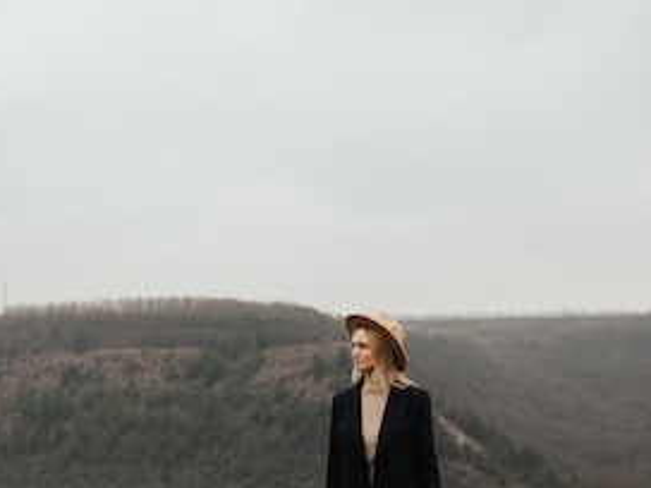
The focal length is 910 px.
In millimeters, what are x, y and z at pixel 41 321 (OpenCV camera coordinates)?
(-17376, 4817, 54351)

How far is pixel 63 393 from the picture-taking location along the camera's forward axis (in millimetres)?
43933

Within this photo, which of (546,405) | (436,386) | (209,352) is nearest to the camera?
(209,352)

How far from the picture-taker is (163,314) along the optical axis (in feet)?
181

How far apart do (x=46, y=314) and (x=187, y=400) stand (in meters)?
18.2

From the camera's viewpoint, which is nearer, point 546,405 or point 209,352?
point 209,352

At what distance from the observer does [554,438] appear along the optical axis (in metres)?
54.5

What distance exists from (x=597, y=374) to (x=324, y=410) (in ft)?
150

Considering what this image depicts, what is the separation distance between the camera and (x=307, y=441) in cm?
3952

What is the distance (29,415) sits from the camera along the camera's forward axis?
4243 centimetres

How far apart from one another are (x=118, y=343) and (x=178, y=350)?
4.05 meters

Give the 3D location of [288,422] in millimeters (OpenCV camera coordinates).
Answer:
(-1702, 8093, 40363)

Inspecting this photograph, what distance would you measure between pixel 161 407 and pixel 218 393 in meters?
2.89

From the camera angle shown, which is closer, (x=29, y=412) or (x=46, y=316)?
(x=29, y=412)

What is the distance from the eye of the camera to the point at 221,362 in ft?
149

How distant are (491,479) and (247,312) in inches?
836

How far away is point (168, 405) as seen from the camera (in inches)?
1673

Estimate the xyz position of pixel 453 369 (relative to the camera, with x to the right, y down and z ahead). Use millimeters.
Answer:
(9241, 9254, 65999)

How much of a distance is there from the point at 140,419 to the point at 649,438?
36.2 metres

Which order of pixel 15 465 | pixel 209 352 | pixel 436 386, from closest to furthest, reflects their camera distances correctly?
1. pixel 15 465
2. pixel 209 352
3. pixel 436 386

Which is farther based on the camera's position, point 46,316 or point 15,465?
point 46,316

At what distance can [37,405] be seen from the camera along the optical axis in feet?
140

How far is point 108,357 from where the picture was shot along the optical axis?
47.2 m
